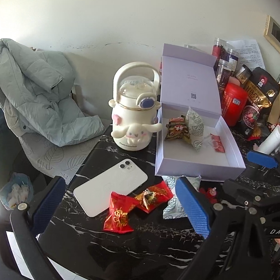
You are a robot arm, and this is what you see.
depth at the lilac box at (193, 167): 27.2 centimetres
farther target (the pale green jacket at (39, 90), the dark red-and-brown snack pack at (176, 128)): the pale green jacket
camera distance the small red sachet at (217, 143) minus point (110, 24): -13.2 centimetres
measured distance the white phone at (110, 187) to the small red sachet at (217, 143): 34.1 centimetres
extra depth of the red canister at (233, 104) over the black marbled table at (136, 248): 23.8 centimetres
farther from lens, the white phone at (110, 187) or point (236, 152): point (236, 152)
